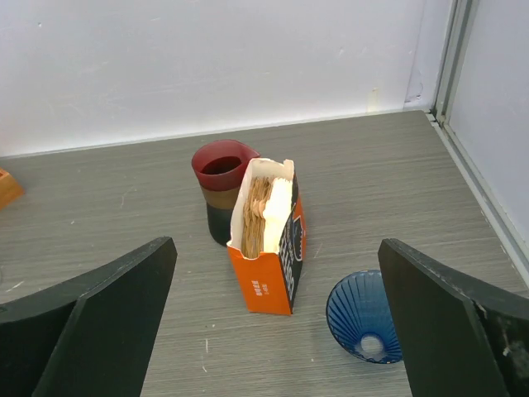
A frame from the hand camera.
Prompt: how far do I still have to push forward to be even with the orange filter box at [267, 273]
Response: Roughly 9.3 cm

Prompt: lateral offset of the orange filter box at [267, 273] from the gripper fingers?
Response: 1.1 cm left

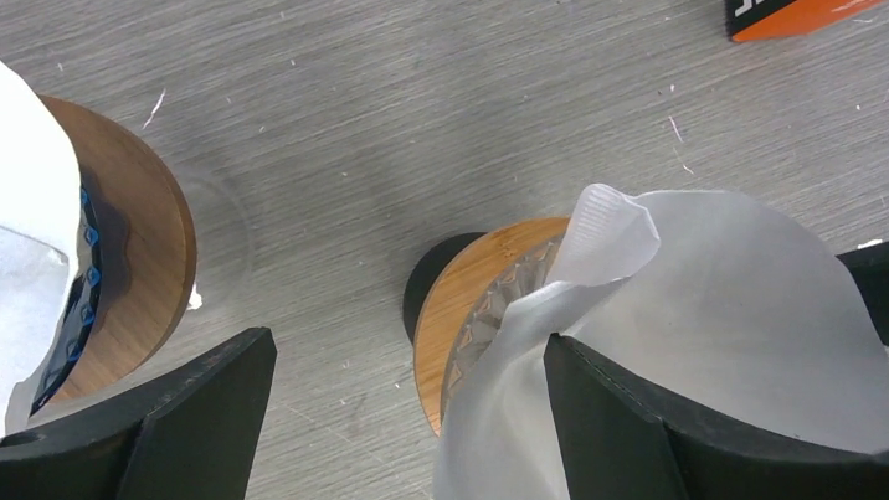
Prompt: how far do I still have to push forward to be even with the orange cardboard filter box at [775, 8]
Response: Roughly 21.9 cm

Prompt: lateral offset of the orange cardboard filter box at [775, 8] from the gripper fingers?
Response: 20.0 cm right

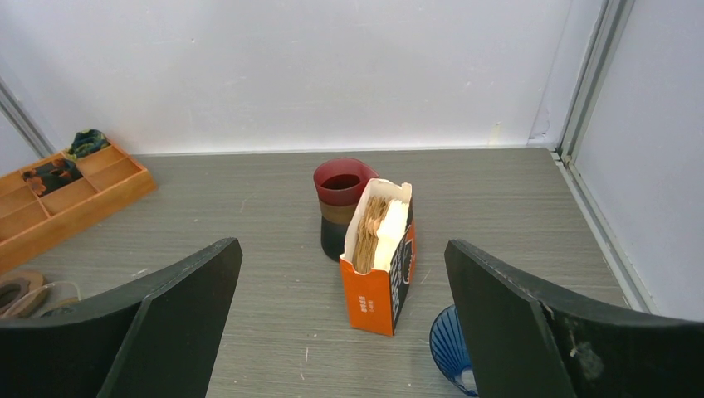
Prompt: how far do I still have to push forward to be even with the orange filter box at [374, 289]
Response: Roughly 8.5 cm

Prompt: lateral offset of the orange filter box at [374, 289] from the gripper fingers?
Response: 3.1 cm right

